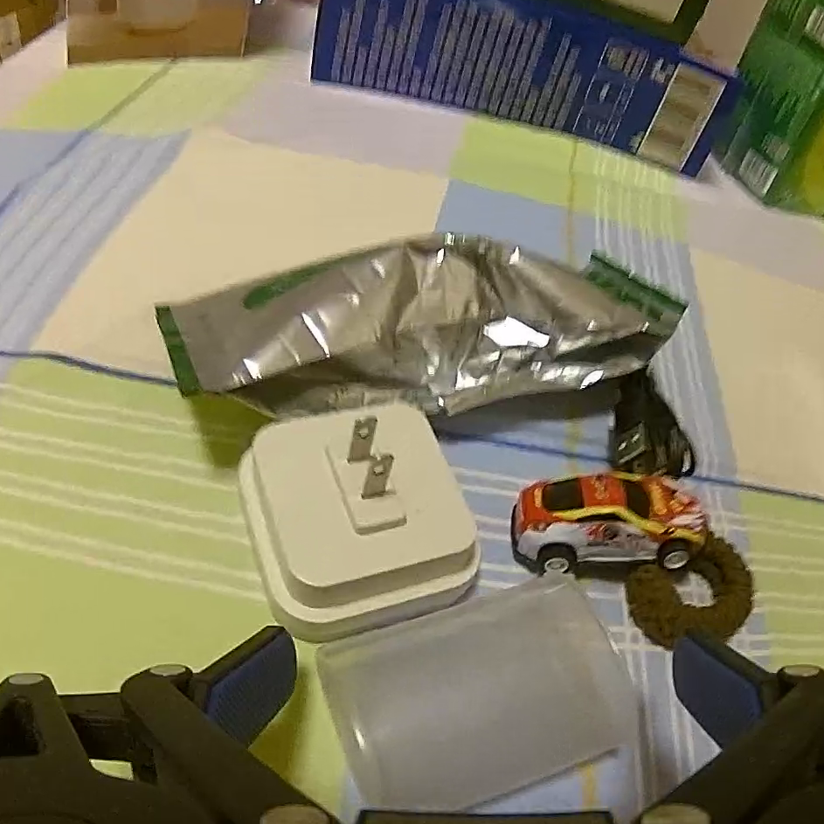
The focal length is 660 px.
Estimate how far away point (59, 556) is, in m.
0.168
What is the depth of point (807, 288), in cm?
38.0
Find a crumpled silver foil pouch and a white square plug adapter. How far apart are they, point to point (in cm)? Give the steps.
Crumpled silver foil pouch: pixel (417, 327), depth: about 21.5 cm
White square plug adapter: pixel (360, 523), depth: about 17.1 cm
Difference in the image plane: about 6.4 cm
Depth difference = 21.5 - 17.1 = 4.4 cm
Straight-line distance = sqrt(difference in the image plane^2 + depth difference^2) = sqrt(6.4^2 + 4.4^2) = 7.8 cm
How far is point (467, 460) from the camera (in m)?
0.230
